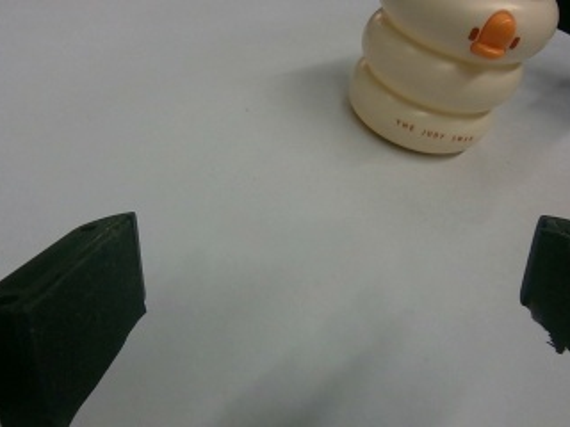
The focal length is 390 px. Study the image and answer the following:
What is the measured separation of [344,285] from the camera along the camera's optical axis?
0.18 meters

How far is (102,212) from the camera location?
0.18 metres

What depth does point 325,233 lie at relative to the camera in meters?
0.20

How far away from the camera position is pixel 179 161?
0.704 feet

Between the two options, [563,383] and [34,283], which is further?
[563,383]

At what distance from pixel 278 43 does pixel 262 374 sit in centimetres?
27.5

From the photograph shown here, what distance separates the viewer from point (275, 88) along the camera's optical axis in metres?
0.28

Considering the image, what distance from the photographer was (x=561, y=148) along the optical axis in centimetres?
29.6

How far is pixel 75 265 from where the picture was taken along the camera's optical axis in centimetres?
6.5

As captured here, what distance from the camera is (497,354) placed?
0.17 metres

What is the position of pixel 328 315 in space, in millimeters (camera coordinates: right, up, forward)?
(19, -45, 168)

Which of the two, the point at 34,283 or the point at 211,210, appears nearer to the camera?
the point at 34,283

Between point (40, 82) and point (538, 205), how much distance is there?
322 millimetres

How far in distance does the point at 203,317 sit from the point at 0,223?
10.0cm

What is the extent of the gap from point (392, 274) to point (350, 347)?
1.82 inches

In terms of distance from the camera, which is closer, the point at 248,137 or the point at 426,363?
the point at 426,363

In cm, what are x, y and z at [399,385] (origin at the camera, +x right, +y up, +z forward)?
(4.6, -6.9, 15.3)
